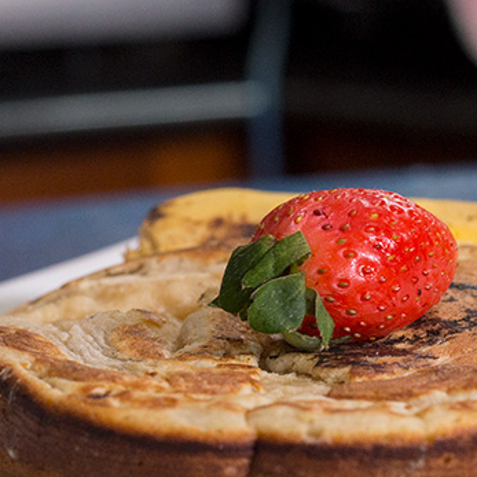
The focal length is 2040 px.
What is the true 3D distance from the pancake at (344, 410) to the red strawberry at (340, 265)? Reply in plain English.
I'd say 34 mm.

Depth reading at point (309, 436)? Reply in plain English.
Close to 271 mm.

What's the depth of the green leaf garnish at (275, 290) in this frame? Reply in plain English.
301 mm.

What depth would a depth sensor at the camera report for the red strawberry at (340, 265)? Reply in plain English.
306 mm, roughly.

